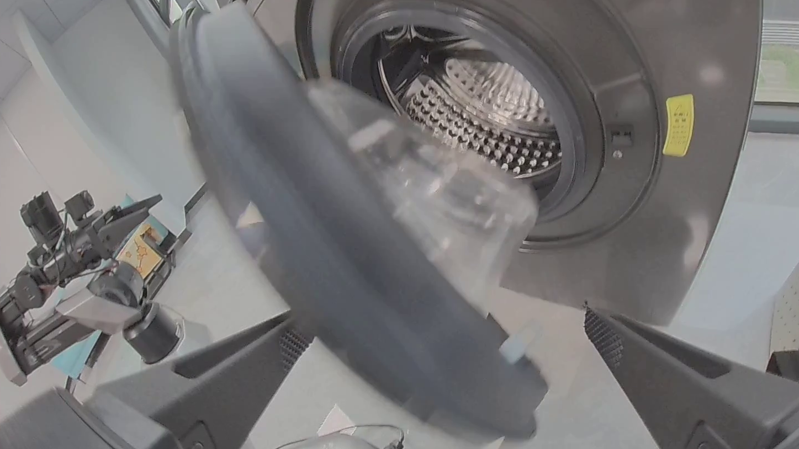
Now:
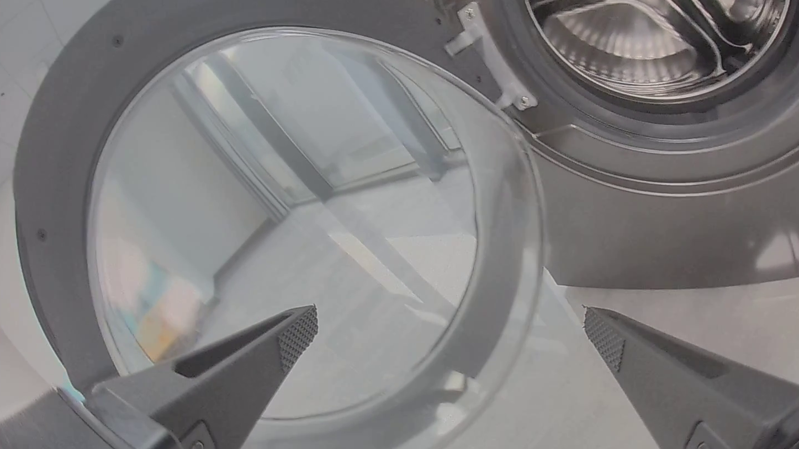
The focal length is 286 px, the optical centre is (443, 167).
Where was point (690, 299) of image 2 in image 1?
[508, 296]
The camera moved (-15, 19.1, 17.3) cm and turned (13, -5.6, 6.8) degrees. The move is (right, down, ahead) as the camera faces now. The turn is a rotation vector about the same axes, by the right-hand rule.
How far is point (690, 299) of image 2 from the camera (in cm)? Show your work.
Same point in image 1: (508, 296)
Lens distortion: too large to triangulate
Depth ≈ 34.4 cm
